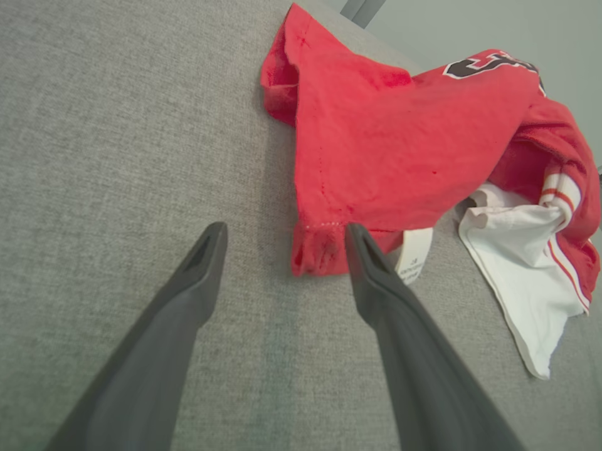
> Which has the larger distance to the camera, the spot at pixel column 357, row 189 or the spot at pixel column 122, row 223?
the spot at pixel column 357, row 189
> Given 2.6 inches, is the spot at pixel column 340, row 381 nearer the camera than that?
no
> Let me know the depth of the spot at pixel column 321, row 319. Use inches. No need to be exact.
5 inches
